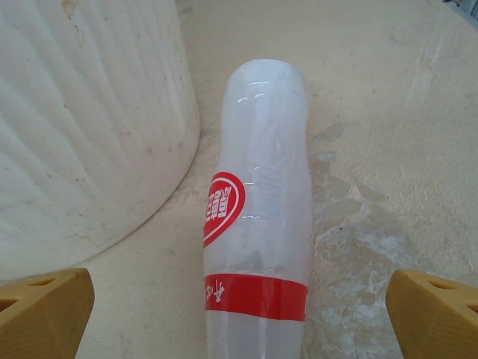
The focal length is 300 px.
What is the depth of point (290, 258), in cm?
12.2
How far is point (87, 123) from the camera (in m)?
0.124
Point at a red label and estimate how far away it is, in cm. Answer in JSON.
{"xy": [255, 296], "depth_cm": 11.3}
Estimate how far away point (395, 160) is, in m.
0.195
